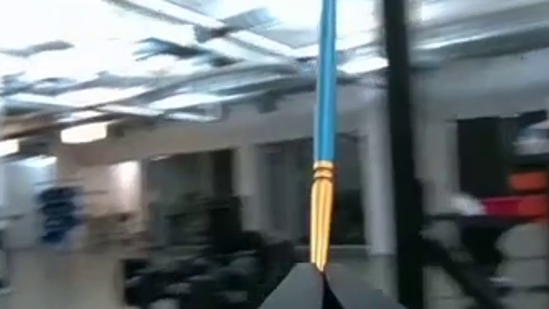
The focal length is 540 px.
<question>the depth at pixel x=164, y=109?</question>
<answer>5.61 m.</answer>
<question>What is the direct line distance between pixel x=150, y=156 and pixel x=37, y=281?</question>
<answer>1.72 m.</answer>
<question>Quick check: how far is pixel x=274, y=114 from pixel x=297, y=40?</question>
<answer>0.89 m.</answer>
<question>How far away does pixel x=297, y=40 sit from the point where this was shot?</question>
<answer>5.09 m.</answer>
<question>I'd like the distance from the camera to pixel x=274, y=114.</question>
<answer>5.66 m.</answer>
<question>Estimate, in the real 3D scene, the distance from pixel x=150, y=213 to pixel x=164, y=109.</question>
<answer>1.11 m.</answer>
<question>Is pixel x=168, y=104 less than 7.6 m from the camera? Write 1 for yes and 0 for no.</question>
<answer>1</answer>
